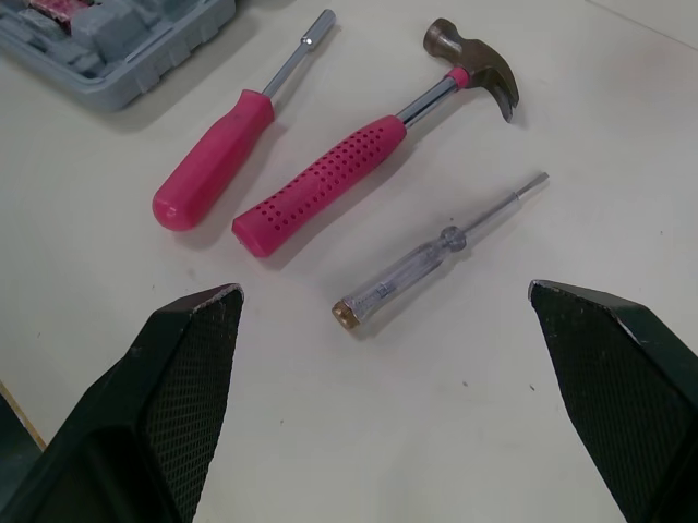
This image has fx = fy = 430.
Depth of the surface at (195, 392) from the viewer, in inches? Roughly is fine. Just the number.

3

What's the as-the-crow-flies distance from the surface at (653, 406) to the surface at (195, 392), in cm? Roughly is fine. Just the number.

7

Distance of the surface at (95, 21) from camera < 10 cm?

No.

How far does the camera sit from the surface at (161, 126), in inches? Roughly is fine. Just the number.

9

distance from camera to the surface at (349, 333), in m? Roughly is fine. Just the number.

0.18

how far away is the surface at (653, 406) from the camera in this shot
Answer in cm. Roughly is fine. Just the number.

6

